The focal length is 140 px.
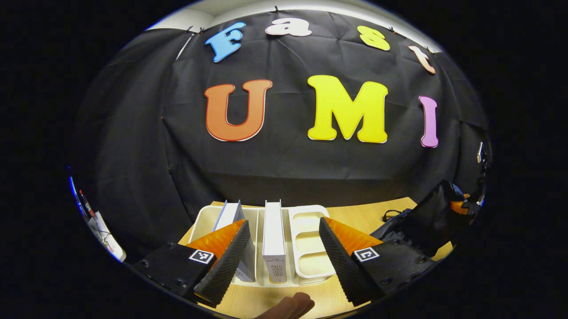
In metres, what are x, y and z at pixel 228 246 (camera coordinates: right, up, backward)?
(-0.043, -0.075, -0.084)

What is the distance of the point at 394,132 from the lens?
0.460 m

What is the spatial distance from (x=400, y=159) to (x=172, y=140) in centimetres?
111.7

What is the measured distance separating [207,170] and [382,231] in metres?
0.780

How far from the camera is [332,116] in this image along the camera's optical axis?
1.635 ft

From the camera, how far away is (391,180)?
521 mm

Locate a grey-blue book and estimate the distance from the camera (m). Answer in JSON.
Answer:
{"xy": [230, 217], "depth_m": 0.239}

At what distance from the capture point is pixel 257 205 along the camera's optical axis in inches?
25.34

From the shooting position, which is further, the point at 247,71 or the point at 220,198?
the point at 220,198

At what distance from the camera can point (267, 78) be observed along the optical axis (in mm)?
492

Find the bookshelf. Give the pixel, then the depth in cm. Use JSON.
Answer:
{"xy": [305, 248], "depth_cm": 25.6}

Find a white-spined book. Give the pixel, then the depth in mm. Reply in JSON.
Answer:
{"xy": [274, 239], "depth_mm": 186}

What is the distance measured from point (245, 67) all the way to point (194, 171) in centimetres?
62.7

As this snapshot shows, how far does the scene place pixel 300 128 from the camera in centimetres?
53.4

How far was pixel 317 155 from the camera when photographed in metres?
0.549

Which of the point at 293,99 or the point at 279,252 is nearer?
the point at 279,252

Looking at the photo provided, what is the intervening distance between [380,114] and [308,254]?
0.610 m

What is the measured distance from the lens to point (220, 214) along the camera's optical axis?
0.806ft

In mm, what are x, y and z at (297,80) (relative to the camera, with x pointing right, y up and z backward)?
(55, 371, -478)

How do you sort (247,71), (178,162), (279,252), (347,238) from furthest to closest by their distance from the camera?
(178,162), (247,71), (279,252), (347,238)
